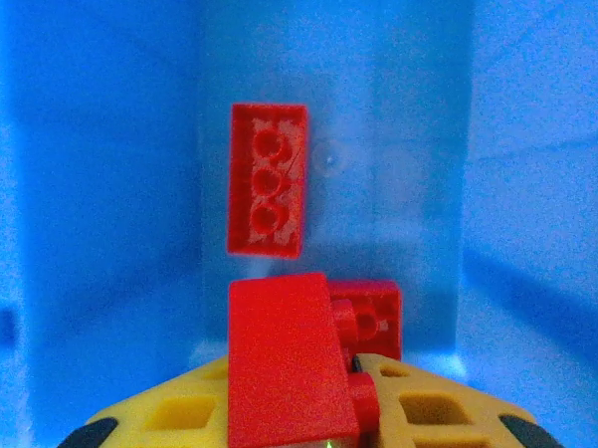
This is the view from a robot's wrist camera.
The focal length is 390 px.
Query: Say the depth of the flat red brick located at (x=268, y=179).
A) 16.9 cm B) 26.5 cm C) 64.9 cm D) 41.4 cm
Result: A
Query: Between the held red brick located at (x=283, y=361) and the surface at (x=371, y=135), what's closest to the camera?
A) the surface at (x=371, y=135) B) the held red brick located at (x=283, y=361)
Result: B
Query: How do the surface at (x=104, y=172) and the surface at (x=174, y=301) compare, which is closer to the camera?
A) the surface at (x=174, y=301) B) the surface at (x=104, y=172)
Result: B
Query: Ranking the surface at (x=583, y=429) and the surface at (x=198, y=215) by distance from the camera, which comes out farther?
A) the surface at (x=198, y=215) B) the surface at (x=583, y=429)
Result: A
Query: The surface at (x=13, y=403): less than 5 cm from camera?
A) Yes B) No
Result: B
Query: What's the z-distance of the surface at (x=290, y=359) from the camera?
A) 6.1 cm B) 2.9 cm C) 1.4 cm
Result: A
